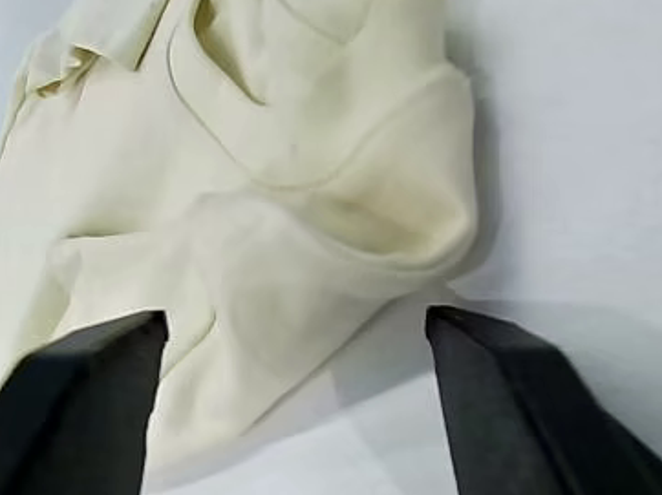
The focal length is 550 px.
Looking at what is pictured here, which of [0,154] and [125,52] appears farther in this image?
[0,154]

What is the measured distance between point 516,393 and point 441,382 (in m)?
0.019

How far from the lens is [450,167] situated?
0.099 m

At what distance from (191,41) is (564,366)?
171mm

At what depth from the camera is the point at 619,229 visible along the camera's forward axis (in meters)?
0.086

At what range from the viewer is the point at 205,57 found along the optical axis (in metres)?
0.189

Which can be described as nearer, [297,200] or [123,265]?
[297,200]

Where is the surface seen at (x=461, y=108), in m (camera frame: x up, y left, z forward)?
(0.024, -0.023, 0.100)

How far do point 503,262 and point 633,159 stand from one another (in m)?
0.025

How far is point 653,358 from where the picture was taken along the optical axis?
0.077 m

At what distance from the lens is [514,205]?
10.0 cm

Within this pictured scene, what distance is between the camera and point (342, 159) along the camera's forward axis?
0.117 metres

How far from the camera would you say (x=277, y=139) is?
0.143 meters

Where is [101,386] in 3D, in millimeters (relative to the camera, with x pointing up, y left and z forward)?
(-19, 31, 73)

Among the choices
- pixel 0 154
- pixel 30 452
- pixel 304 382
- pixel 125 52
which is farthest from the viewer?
pixel 0 154

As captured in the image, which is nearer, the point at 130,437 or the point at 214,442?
the point at 130,437

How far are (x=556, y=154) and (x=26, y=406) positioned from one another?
3.49 inches

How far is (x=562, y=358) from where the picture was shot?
66mm

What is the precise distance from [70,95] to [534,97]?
0.293 metres

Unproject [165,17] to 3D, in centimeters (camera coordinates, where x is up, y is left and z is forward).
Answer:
(9.6, 6.9, 24.9)

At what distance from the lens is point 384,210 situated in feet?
0.337

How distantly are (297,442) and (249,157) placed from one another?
7.8 cm

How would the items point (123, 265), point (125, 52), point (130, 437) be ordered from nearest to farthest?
point (130, 437) < point (123, 265) < point (125, 52)
